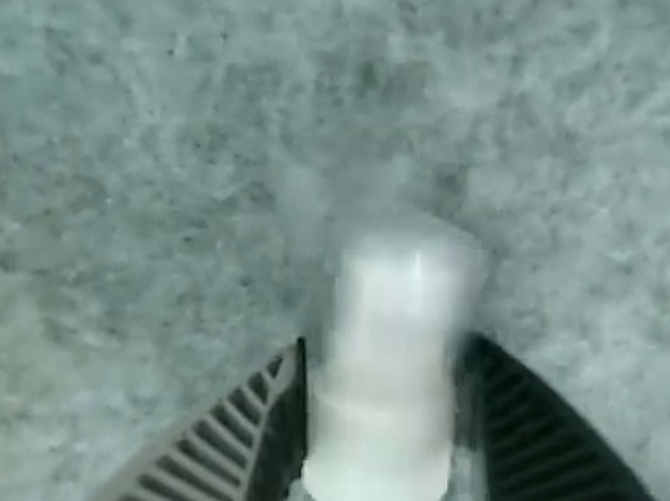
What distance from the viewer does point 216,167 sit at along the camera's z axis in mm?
117

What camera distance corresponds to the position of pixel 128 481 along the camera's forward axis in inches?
3.87

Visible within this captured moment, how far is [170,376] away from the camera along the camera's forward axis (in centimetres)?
13.2

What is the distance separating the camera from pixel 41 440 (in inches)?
5.50

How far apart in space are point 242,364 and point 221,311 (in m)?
0.01

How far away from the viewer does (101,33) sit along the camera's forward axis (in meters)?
0.11

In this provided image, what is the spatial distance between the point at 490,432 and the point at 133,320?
0.200 ft

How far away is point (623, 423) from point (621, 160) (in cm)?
4.6

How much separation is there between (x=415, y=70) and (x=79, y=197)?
0.06 metres

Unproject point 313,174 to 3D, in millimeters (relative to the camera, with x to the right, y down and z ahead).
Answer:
(-3, -11, 115)

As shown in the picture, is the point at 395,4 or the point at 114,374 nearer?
the point at 395,4

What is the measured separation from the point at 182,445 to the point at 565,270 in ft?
0.20

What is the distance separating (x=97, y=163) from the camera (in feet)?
0.39

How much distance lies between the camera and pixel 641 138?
0.354 feet

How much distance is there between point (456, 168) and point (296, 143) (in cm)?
2.4

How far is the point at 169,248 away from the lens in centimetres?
12.3

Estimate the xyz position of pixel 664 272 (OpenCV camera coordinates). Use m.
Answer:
(0.051, 0.003, 0.115)

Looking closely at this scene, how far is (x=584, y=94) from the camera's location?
10.6 cm

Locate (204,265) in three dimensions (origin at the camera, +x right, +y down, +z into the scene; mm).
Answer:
(-21, 2, 123)
